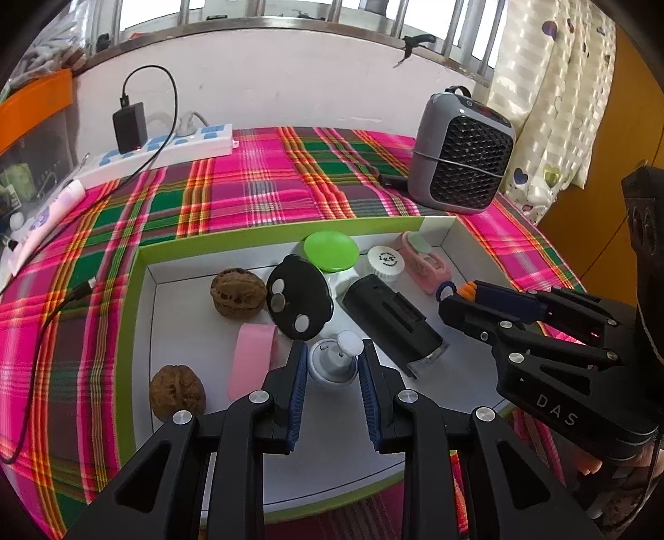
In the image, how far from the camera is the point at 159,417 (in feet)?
0.28

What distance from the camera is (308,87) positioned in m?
0.38

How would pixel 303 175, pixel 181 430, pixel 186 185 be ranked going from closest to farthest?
pixel 181 430, pixel 186 185, pixel 303 175

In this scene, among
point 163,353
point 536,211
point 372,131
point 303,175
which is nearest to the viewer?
point 163,353

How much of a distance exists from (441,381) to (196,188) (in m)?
0.27

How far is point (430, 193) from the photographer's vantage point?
9.40 inches

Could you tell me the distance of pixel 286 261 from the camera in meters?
0.14

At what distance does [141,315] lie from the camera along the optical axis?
0.12 metres

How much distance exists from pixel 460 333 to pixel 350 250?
9.7 centimetres

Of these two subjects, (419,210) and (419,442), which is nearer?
(419,442)

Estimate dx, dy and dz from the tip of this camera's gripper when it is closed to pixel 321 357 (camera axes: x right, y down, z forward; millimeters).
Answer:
(-4, -1, -19)

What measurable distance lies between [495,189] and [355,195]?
0.17m

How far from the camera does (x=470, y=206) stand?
250mm

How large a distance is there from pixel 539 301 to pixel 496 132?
0.587ft

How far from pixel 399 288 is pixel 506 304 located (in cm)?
7.7

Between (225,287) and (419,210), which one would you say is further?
(419,210)

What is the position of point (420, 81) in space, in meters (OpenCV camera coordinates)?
(0.197, -0.446, 0.412)

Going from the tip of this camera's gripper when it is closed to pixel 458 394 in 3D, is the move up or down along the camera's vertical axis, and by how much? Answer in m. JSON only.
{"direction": "down", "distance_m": 0.034}

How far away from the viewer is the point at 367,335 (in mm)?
149

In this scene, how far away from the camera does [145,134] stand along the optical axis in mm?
247

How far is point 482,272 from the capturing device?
176mm

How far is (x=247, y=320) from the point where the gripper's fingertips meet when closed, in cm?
5.2

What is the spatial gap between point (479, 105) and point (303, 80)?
1.127 feet

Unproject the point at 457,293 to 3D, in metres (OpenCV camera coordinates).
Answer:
(0.079, 0.007, 0.148)

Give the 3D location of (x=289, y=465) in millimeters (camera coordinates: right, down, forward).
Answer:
(-20, 87, 97)

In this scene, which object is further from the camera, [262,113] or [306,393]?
[262,113]

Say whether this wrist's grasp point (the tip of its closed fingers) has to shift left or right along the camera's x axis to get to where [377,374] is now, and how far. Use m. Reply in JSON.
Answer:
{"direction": "right", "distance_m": 0.017}
